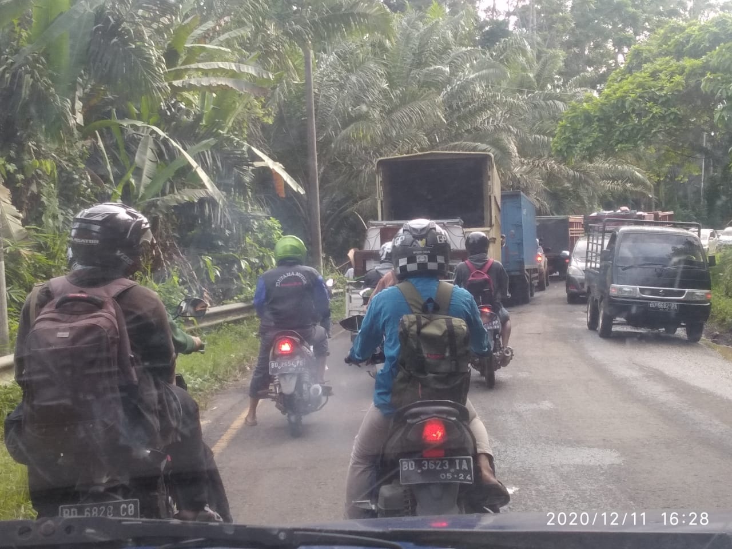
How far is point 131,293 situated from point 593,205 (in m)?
37.2

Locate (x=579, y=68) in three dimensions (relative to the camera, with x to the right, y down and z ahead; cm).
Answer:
(1188, -1147, 4847)

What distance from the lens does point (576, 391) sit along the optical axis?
977cm

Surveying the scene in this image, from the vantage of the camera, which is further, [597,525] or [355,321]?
[355,321]

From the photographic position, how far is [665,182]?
4284cm

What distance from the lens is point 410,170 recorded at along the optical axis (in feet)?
61.1

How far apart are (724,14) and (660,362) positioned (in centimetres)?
1158

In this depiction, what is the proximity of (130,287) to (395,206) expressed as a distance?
15.6 meters

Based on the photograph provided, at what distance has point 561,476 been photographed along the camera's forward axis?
622cm

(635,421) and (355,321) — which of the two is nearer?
(355,321)

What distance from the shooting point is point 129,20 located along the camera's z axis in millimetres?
12078

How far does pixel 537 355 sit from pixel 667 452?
5.79m

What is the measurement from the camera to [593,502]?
5.53 meters

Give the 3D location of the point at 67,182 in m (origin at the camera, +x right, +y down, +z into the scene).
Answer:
(-4.54, -1.39, 13.20)

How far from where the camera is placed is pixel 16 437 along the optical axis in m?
3.24

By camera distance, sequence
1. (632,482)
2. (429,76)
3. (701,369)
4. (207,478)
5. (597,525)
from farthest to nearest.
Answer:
(429,76), (701,369), (632,482), (207,478), (597,525)

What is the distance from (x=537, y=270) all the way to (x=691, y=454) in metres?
19.3

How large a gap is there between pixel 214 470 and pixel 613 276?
11.9 m

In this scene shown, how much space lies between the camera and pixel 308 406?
747cm

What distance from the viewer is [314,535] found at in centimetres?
255

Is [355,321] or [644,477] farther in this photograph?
[644,477]

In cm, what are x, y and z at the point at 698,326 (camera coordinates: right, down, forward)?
(567, 88, 1481)

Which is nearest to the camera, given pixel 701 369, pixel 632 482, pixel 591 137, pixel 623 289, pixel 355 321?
pixel 355 321
